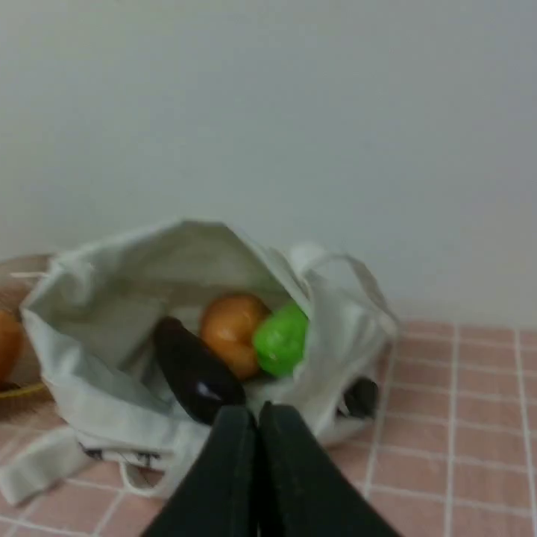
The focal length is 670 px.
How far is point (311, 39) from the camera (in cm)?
52.9
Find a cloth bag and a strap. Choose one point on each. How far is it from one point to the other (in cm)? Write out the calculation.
Cloth bag: at (147, 274), depth ≈ 52.0 cm
Strap: at (54, 457), depth ≈ 42.0 cm
Difference across the image ≈ 12.3 cm
Depth difference = 52.0 − 42.0 = 10.0 cm
Total distance = √(difference across the image² + depth difference²) = √(12.3² + 10.0²) = 15.9 cm
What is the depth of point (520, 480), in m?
0.42
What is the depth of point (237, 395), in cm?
44.1
